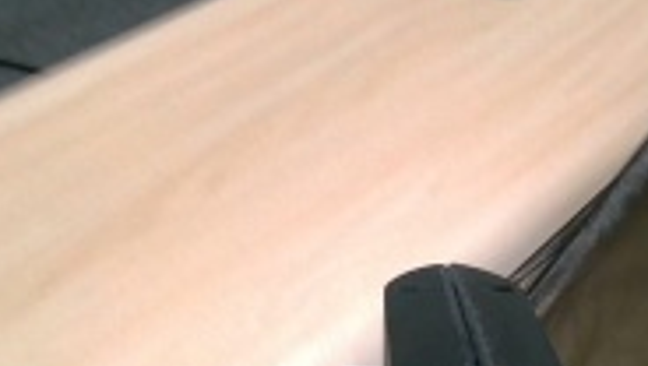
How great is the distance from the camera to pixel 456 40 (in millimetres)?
415

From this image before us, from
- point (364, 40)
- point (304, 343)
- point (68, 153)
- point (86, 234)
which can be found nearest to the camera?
point (304, 343)

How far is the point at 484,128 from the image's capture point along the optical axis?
1.208 ft

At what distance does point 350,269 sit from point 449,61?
0.145 m

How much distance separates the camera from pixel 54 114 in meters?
0.377

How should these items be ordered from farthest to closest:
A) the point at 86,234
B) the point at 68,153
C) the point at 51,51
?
the point at 51,51 → the point at 68,153 → the point at 86,234

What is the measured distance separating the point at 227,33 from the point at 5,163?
0.431 feet

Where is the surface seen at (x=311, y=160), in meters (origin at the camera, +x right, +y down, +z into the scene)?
(-0.005, -0.010, 0.354)

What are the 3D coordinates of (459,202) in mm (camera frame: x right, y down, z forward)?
(60, 9, 335)

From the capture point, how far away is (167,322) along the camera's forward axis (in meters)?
0.295

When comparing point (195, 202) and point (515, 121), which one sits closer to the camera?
point (195, 202)

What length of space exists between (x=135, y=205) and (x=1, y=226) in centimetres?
5.5

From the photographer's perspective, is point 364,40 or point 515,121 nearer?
point 515,121

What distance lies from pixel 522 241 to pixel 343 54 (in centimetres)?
14.5

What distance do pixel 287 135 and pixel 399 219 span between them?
0.072 meters

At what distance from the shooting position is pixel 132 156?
0.357 m

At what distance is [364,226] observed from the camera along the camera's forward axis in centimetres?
32.6

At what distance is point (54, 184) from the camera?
0.346 m

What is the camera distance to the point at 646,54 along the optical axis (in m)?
0.407

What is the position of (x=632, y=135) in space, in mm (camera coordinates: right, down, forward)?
(148, -23, 363)

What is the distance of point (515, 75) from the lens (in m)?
0.394

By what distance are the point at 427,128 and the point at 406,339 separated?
0.281 metres

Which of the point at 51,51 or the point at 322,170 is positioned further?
the point at 51,51
